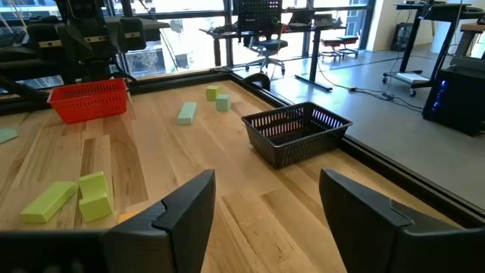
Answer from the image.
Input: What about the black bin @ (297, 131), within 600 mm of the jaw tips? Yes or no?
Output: Yes.
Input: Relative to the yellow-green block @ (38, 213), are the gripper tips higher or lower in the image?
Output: The gripper tips are higher in the image.
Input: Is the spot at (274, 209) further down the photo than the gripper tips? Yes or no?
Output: Yes.
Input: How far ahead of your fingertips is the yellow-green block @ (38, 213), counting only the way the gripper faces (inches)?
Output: Looks like 5.7 in.
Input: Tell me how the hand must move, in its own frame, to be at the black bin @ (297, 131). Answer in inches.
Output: You'd move 3.5 in to the right, 4.2 in down and 14.6 in forward.
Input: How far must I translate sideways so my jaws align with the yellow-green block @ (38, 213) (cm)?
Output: Looks like 26.3 cm to the left.
